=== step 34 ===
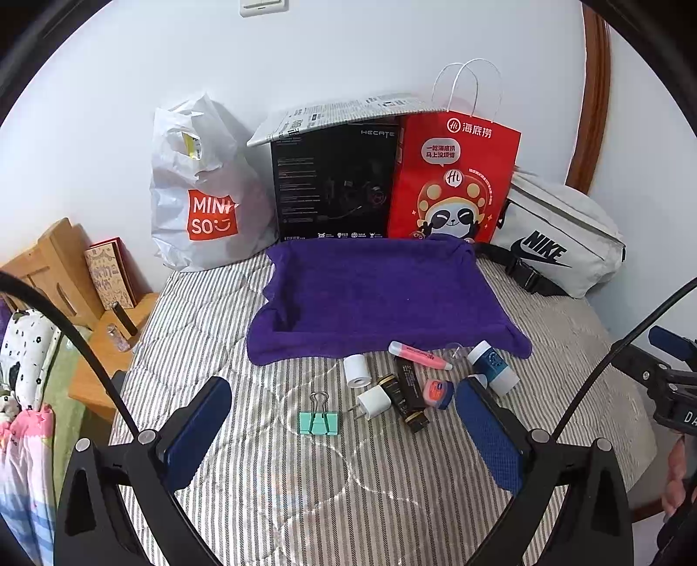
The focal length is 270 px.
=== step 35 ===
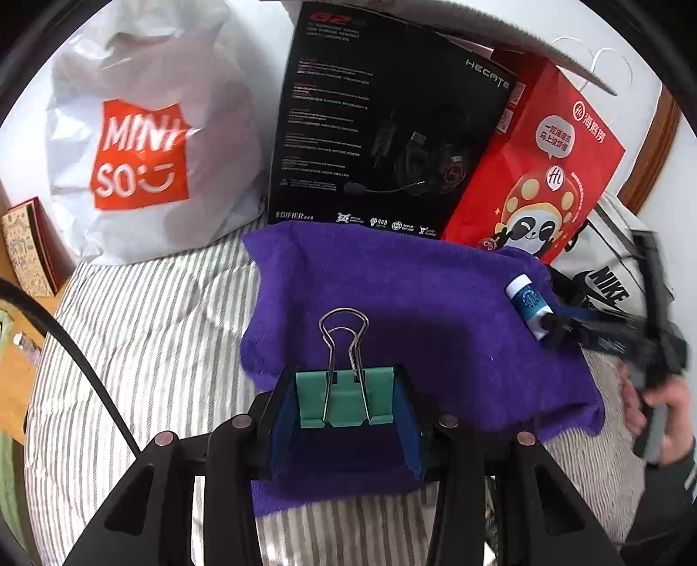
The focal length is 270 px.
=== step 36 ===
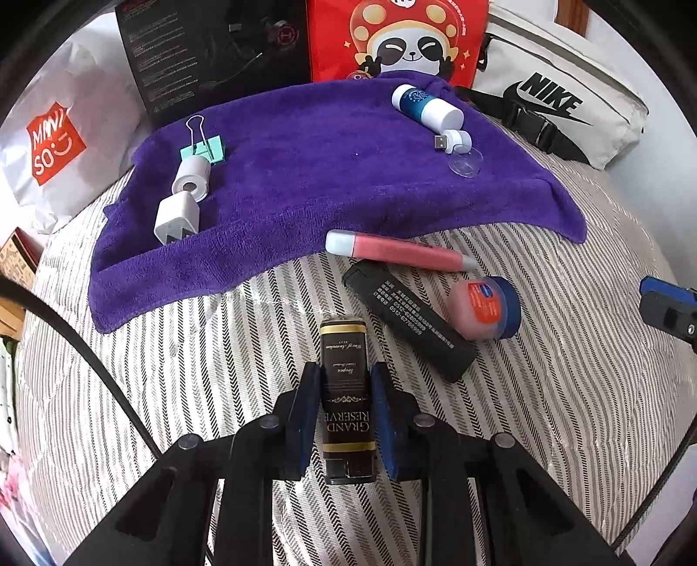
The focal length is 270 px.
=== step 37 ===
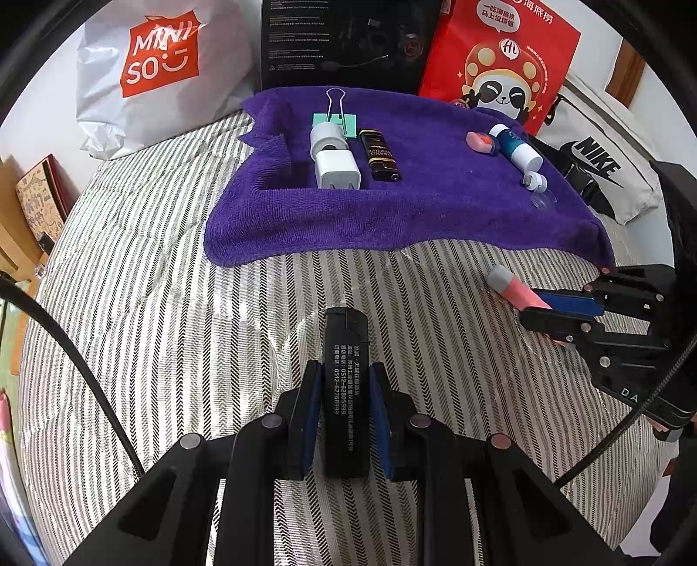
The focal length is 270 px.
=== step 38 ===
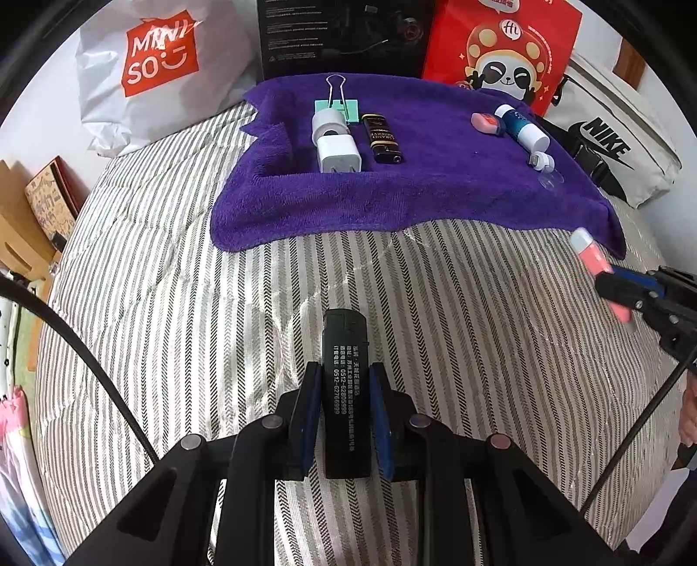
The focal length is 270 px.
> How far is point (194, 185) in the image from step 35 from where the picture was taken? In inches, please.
about 6.2 inches
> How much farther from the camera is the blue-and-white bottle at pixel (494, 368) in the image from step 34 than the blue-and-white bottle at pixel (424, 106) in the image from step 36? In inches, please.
3.6 inches
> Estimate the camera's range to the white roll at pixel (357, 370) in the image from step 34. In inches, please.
about 11.7 inches
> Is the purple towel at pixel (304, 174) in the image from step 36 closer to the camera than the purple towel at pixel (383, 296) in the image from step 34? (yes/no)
yes
